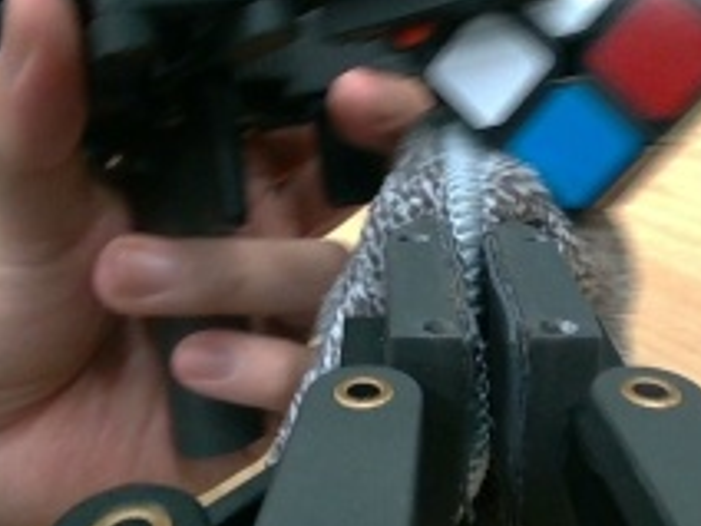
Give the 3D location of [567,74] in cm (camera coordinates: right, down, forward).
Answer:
(3.3, -2.8, 10.5)

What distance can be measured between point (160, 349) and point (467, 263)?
0.371ft

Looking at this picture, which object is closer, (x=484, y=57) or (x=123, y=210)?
(x=484, y=57)

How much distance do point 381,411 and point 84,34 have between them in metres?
0.089

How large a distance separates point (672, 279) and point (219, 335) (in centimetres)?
22.5

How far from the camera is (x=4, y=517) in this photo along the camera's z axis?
0.188 metres

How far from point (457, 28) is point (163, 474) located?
136 mm

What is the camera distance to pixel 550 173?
0.341 ft

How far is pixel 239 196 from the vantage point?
137 mm

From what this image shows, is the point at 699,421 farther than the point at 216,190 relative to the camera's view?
No

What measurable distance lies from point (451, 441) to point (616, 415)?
18 mm

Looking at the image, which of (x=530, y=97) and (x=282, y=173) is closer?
(x=530, y=97)

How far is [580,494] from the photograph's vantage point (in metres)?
0.076

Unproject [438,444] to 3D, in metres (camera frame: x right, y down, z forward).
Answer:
(0.010, 0.019, 0.077)

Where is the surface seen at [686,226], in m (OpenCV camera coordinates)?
(0.166, -0.018, 0.343)

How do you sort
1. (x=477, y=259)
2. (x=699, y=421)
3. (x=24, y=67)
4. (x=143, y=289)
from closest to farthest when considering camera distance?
(x=699, y=421) → (x=477, y=259) → (x=24, y=67) → (x=143, y=289)

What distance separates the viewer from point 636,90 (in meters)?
0.100

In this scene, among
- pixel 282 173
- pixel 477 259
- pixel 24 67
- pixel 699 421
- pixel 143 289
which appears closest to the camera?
pixel 699 421

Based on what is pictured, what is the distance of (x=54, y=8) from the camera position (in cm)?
11.7

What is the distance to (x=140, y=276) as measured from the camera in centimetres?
15.1

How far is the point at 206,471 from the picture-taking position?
186 millimetres

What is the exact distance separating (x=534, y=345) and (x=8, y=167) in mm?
100

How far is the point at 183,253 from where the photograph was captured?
6.11 inches
